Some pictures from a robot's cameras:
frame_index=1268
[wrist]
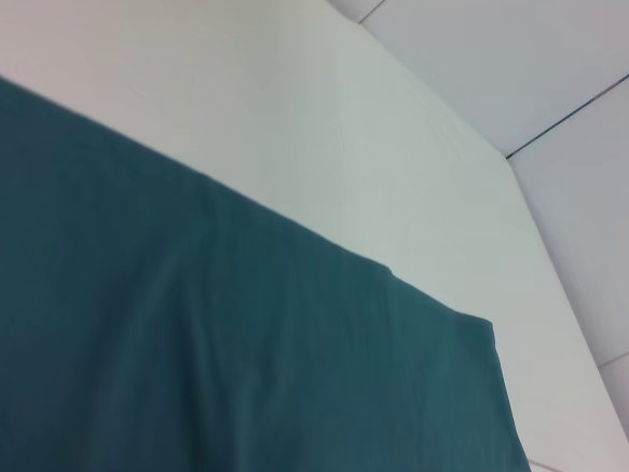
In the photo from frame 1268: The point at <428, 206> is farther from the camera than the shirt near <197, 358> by 37.8 cm.
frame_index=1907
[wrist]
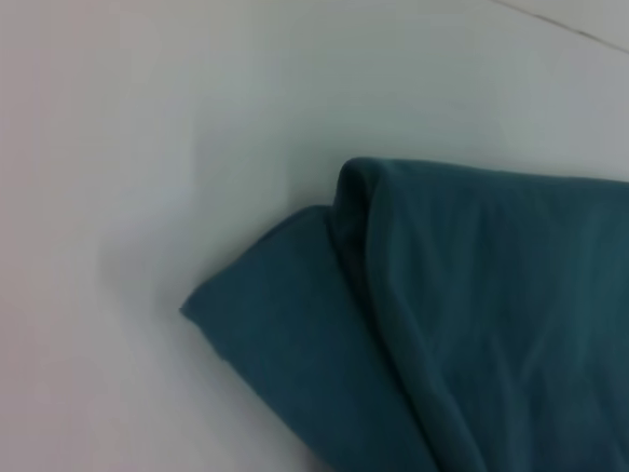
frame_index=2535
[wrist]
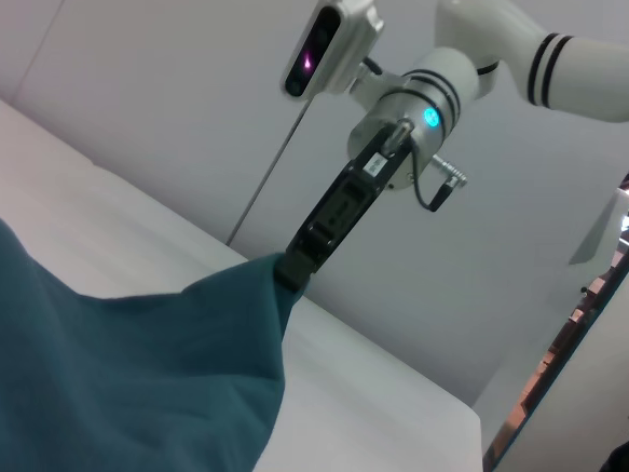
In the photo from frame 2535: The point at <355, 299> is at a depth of 85.6 cm.
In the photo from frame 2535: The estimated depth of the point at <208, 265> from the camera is 69.3 cm.
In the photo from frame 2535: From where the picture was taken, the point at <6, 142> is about 70.5 cm away.
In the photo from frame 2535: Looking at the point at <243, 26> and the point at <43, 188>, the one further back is the point at <243, 26>.
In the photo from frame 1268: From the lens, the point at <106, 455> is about 28.4 cm away.
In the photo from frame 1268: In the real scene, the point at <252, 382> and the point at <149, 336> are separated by 7.0 cm, point to point.
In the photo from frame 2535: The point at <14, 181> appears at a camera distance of 60.0 cm.
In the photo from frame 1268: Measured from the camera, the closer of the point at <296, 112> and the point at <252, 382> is the point at <252, 382>.
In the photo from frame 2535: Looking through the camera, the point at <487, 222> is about 81.4 cm away.
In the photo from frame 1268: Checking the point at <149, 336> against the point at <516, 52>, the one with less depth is the point at <149, 336>.
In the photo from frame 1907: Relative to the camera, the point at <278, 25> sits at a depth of 26.4 cm.
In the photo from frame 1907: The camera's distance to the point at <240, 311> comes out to 20.8 cm.
